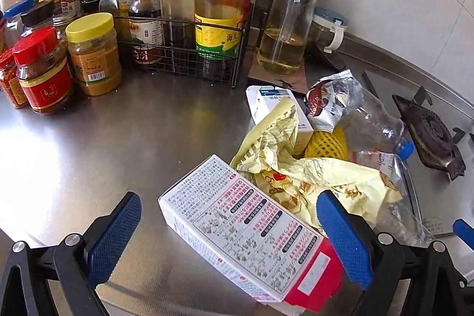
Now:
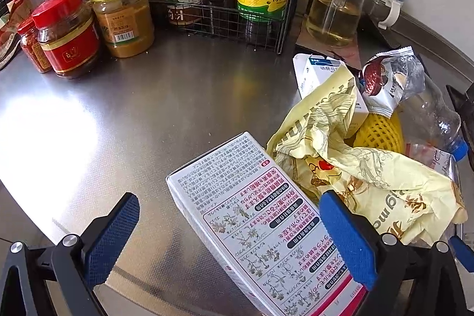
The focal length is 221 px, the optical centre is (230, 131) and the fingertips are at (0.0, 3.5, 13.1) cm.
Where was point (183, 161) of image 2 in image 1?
[165, 186]
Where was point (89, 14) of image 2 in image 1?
[64, 53]
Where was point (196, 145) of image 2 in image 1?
[166, 173]
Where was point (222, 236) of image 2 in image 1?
[210, 235]
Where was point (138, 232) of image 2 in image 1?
[128, 250]
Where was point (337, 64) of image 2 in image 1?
[284, 93]
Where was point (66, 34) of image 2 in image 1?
[45, 72]
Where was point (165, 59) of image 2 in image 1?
[131, 96]
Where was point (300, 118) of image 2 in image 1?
[254, 142]
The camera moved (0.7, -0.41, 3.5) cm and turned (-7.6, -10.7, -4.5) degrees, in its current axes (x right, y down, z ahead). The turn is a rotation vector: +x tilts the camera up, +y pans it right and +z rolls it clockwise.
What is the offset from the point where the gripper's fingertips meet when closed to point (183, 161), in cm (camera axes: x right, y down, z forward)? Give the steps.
Same point in image 1: (165, 186)
Lens distortion: too large to triangulate
Depth by eye ≈ 18.8 cm
Right of the camera = (x - centre x) · depth / focal length = (183 - 230) · 18.8 / 221 = -4.0 cm
Down from the camera = (y - centre y) · depth / focal length = (161 - 131) · 18.8 / 221 = 2.6 cm
From the fingertips = (right, down, depth) - fingertips = (-4.0, 2.6, 18.8) - (0.0, 3.5, 13.1) = (-4.0, -0.9, 5.7) cm
Between the fingers? no
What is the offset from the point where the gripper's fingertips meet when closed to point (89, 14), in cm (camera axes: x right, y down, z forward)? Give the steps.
Same point in image 1: (64, 53)
Lens distortion: too large to triangulate
Depth by eye ≈ 20.8 cm
Right of the camera ≈ -17.8 cm
Down from the camera ≈ -14.8 cm
From the fingertips = (right, down, depth) - fingertips = (-17.8, -14.8, 20.8) - (0.0, 3.5, 13.1) = (-17.8, -18.3, 7.7) cm
Between the fingers? no
